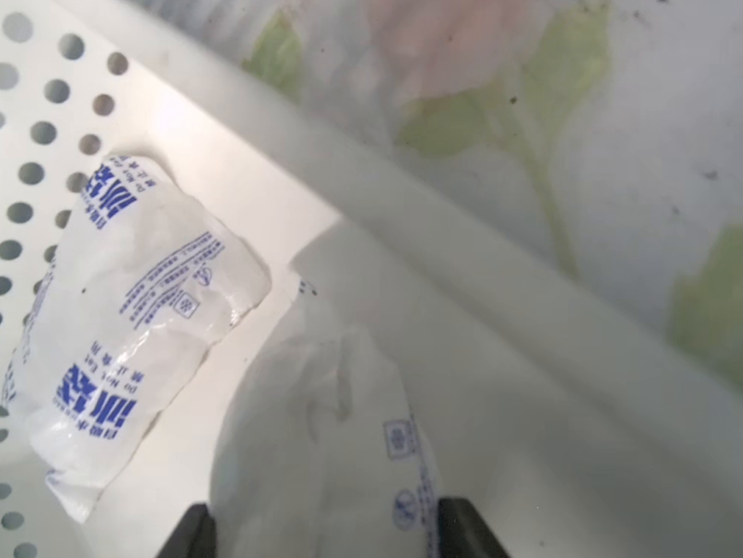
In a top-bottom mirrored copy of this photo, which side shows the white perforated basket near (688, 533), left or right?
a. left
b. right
b
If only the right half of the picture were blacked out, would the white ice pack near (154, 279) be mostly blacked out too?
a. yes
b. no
b
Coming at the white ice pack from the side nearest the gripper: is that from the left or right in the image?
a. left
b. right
b
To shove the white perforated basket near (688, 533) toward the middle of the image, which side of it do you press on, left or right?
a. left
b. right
b
